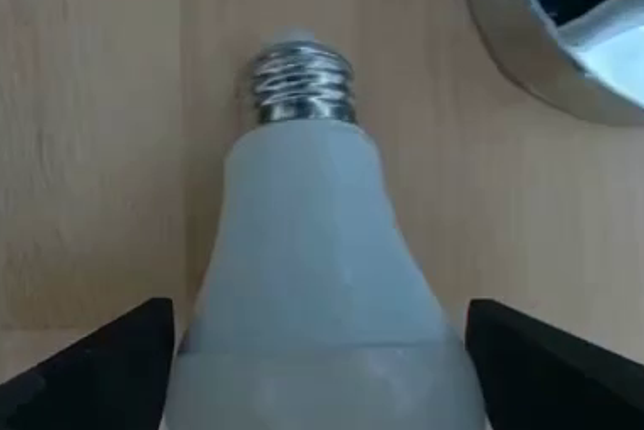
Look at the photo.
**Question:** If the picture loses rows of pixels from its bottom, does the round silver socket disc seen at x=641, y=19 outlast the small white pear-shaped lightbulb seen at x=322, y=307?
**Answer:** yes

**Question:** After rotating the image 180 degrees, would the small white pear-shaped lightbulb seen at x=322, y=307 be shown higher than the round silver socket disc seen at x=641, y=19?
**Answer:** yes

**Question:** Cutting the photo along a vertical line between the small white pear-shaped lightbulb seen at x=322, y=307 and the round silver socket disc seen at x=641, y=19, which half, right or left, would the round silver socket disc seen at x=641, y=19 end up in?
**Answer:** right

**Question:** If the round silver socket disc seen at x=641, y=19 should be pushed toward the small white pear-shaped lightbulb seen at x=322, y=307, do the fingers go on its right or left side in the camera image?
**Answer:** right

